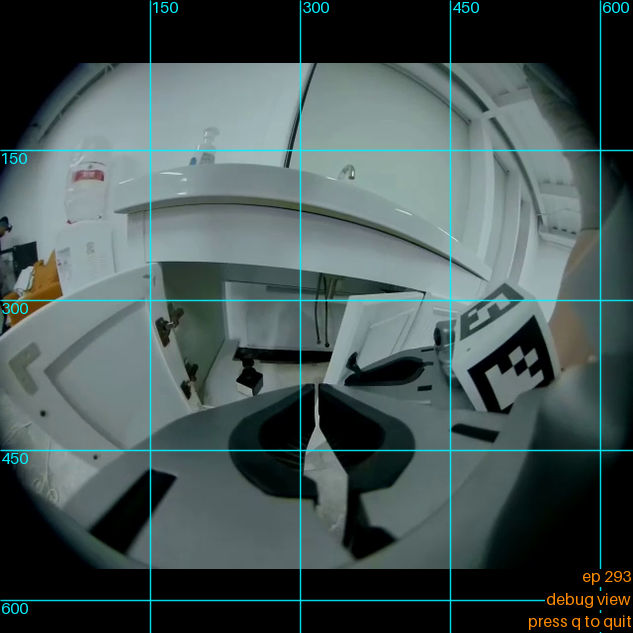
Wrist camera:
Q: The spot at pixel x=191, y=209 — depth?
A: 16.5 cm
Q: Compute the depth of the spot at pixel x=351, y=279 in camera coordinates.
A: 74.7 cm
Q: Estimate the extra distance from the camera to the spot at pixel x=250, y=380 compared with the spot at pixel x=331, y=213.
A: 25.8 cm
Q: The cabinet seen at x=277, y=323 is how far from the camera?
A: 83.7 cm
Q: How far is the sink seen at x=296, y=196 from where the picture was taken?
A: 17.1 cm
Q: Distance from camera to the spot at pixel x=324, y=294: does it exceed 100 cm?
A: no
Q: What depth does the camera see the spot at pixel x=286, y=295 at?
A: 77.5 cm
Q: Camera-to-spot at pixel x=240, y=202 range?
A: 17.4 cm
